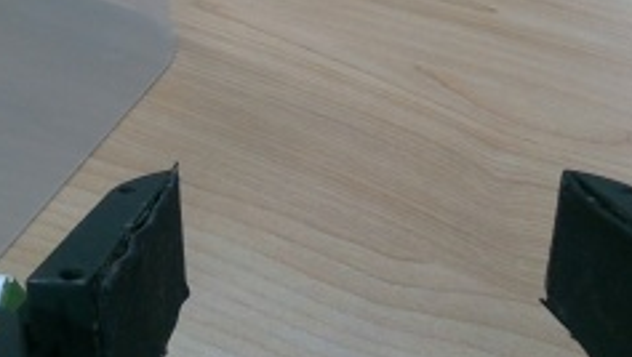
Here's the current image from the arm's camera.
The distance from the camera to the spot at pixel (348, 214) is 220 millimeters.
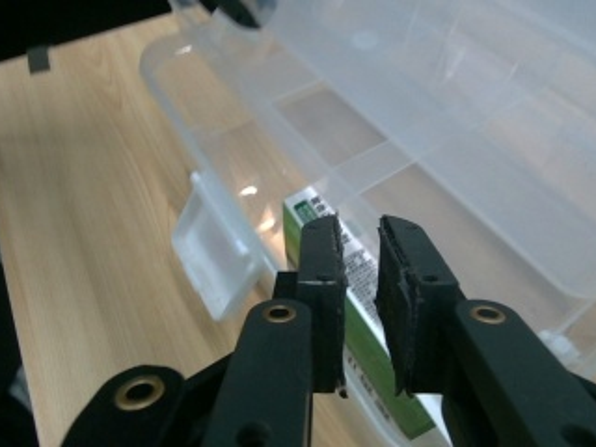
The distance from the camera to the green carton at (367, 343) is 181 millimeters.
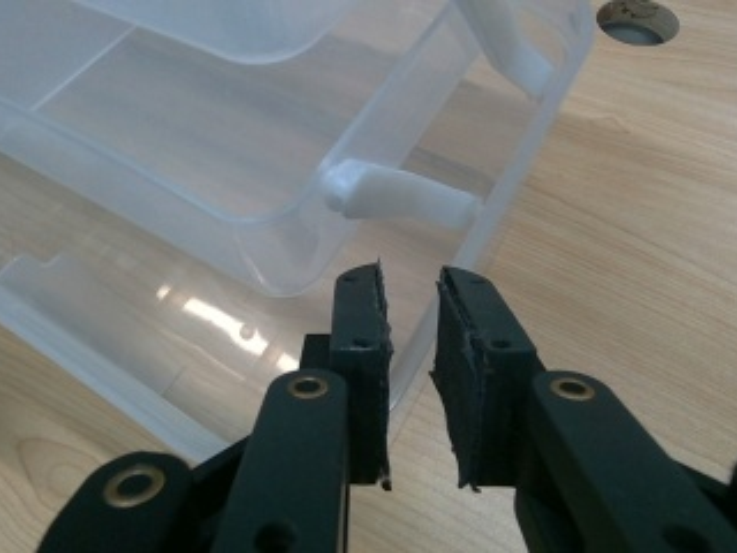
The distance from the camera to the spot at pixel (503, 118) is 284 millimeters.
